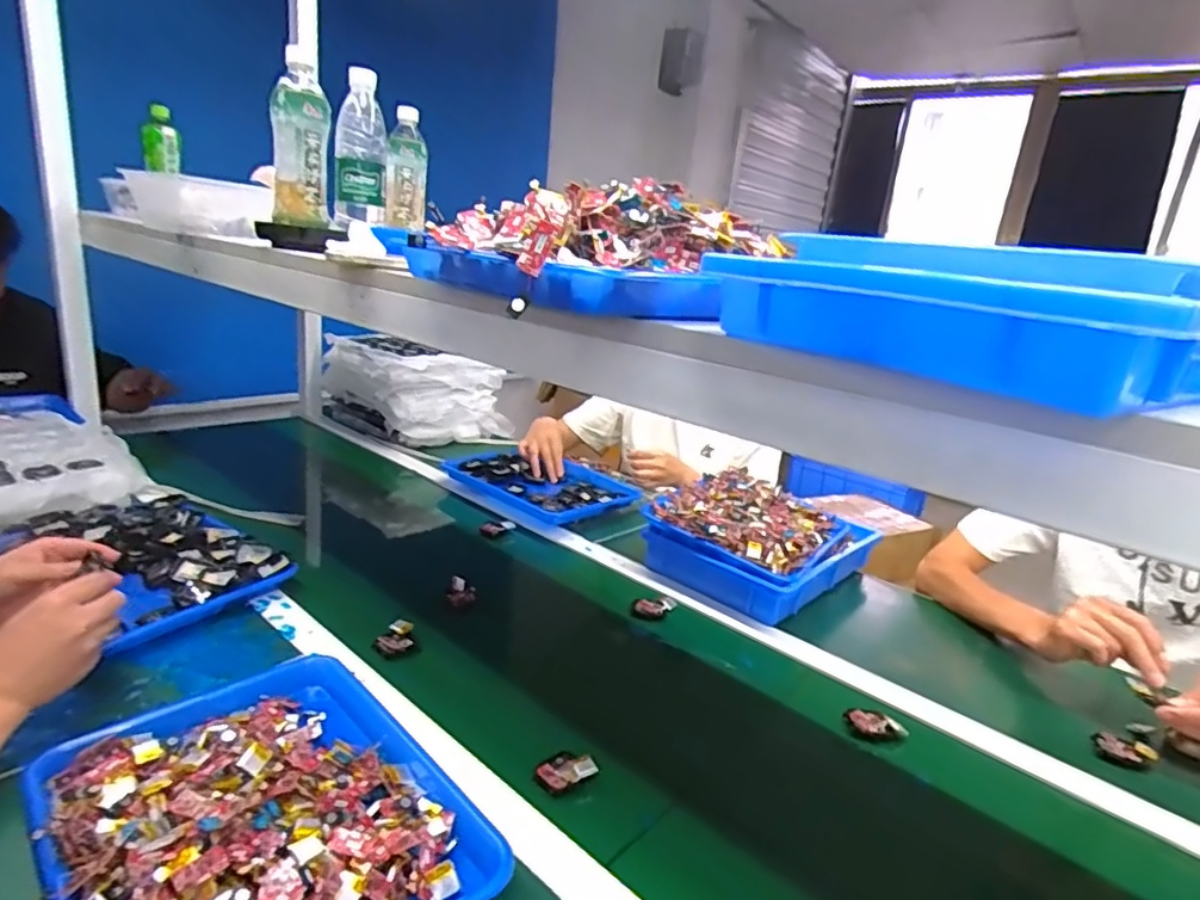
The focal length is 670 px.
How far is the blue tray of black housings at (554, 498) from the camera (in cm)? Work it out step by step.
Edges: (442, 466), (640, 499)
True size ≈ 39.1 cm
Apparent size = √((640 - 442)² + (499 - 466)²) = 201 px
Distance from the camera = focal length · true size / apparent size = 670 · 39.1 / 201 = 130.3 cm
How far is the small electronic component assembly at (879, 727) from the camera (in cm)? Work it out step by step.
Edges: (844, 720), (908, 733)
True size ≈ 7.0 cm
Apparent size = √((908 - 844)² + (733 - 720)²) = 65 px
Distance from the camera = focal length · true size / apparent size = 670 · 7.0 / 65 = 72.2 cm
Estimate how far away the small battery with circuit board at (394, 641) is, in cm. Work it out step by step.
Edges: (381, 655), (412, 624)
True size ≈ 5.1 cm
Apparent size = √((412 - 381)² + (655 - 624)²) = 44 px
Distance from the camera = focal length · true size / apparent size = 670 · 5.1 / 44 = 77.7 cm
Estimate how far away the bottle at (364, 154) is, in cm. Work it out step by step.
Edges: (360, 66), (360, 220)
True size ≈ 20.3 cm
Apparent size = 220 - 66 = 154 px
Distance from the camera = focal length · true size / apparent size = 670 · 20.3 / 154 = 88.3 cm
